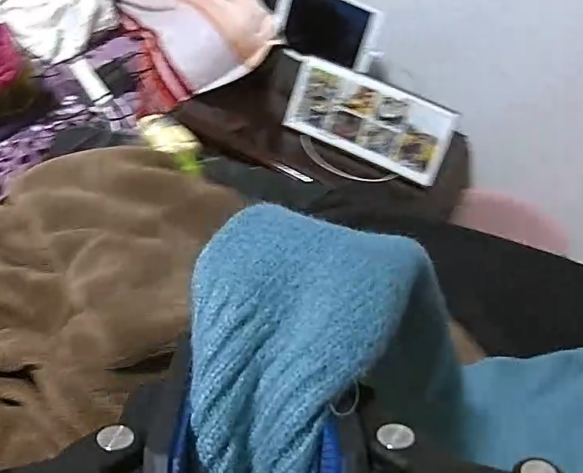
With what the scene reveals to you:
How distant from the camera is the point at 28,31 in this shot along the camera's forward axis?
99.3 centimetres

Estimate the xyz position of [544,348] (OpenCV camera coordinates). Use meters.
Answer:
(0.234, 0.104, 0.399)

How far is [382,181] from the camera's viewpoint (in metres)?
0.843

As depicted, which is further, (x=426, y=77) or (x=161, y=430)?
(x=426, y=77)

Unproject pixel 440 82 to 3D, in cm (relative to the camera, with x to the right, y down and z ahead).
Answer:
(32.9, -33.5, 99.4)

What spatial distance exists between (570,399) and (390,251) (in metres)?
0.339

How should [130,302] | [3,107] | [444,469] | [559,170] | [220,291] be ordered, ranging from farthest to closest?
[559,170], [3,107], [130,302], [220,291], [444,469]

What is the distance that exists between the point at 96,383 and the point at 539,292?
418mm

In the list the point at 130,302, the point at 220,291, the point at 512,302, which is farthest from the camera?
the point at 512,302

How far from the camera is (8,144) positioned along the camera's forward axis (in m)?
0.786

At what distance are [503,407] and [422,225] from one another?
21.1 centimetres

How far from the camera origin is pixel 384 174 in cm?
85.2

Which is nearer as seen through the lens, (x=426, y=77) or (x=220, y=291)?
(x=220, y=291)

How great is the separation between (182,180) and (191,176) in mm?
17

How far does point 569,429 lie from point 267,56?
2.853 feet

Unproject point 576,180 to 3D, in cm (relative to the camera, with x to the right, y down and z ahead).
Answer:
(62.9, -11.8, 93.6)

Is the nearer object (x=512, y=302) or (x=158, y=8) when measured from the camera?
(x=512, y=302)

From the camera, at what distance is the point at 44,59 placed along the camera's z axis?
0.995m

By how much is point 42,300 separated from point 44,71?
35.84 inches

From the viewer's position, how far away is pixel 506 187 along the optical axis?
104.2 centimetres

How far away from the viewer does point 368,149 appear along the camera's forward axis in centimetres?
83.2

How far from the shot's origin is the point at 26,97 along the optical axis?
2.613 ft

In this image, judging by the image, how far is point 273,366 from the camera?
3.68 inches
